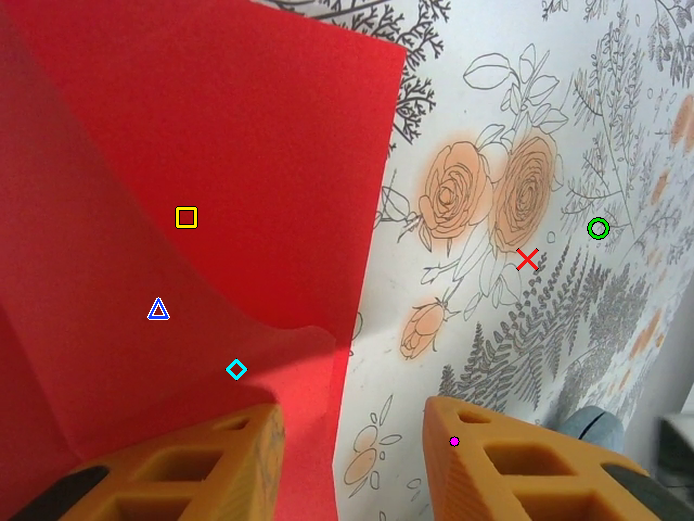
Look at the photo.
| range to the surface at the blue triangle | 0.067 m. |
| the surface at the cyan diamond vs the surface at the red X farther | The surface at the red X. |
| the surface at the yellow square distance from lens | 0.065 m. |
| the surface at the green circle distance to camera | 0.201 m. |
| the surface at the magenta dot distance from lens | 0.071 m. |
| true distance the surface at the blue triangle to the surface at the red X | 0.133 m. |
